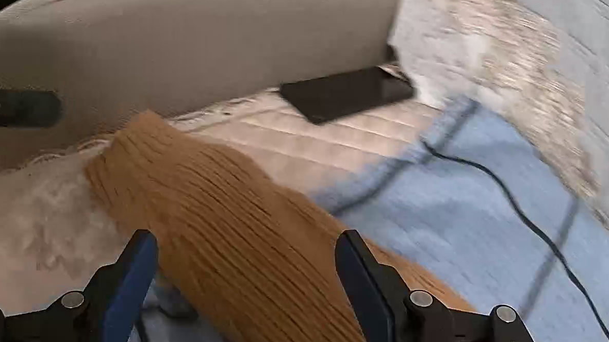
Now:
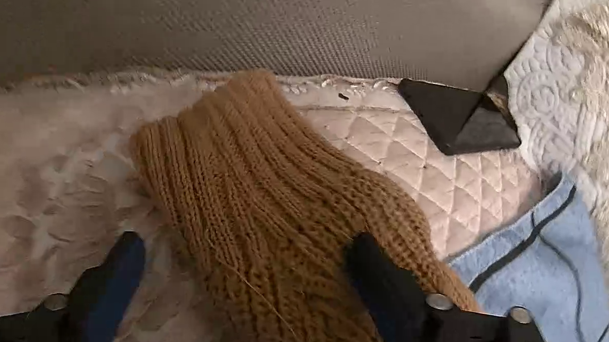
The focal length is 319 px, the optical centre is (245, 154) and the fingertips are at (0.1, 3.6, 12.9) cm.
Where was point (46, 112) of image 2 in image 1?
[42, 172]
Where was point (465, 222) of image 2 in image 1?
[344, 166]
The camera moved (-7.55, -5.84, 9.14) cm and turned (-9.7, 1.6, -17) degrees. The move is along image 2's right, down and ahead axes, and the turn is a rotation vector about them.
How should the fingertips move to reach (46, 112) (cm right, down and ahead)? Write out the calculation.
Same point in image 1: (42, 172)
Lens distortion: significant, but it mostly cancels in the depth
Corrected for the turn = (42, 172) rotated by (9.7, -1.6, 17) degrees = (37, 54)
Parallax in y = 54 - 112 = -58 px
Pixels from centre = 54 - 154 = -100 px
Depth = (focal length * move down - pixels from centre * move ahead) / parallax = (319 * (-5.84) - (-100) * 9.14) / (-58) = (-1862.96 - (-914)) / (-58) = -948.96 / (-58) = 16.4 cm
Right of the camera ~ -12.0 cm
Down from the camera ~ -2.6 cm
From the fingertips = (right, down, depth) - fingertips = (-12.0, -2.6, 16.4) - (0.1, 3.6, 12.9) = (-12.1, -6.2, 3.5) cm
Between the fingers? no
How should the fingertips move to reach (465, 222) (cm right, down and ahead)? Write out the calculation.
Same point in image 1: (344, 166)
Lens distortion: too large to triangulate
Depth by eye ~ 18.0 cm
Right of the camera ~ 15.4 cm
Down from the camera ~ 4.7 cm
From the fingertips = (right, down, depth) - fingertips = (15.4, 4.7, 18.0) - (0.1, 3.6, 12.9) = (15.3, 1.1, 5.1) cm
Between the fingers? no
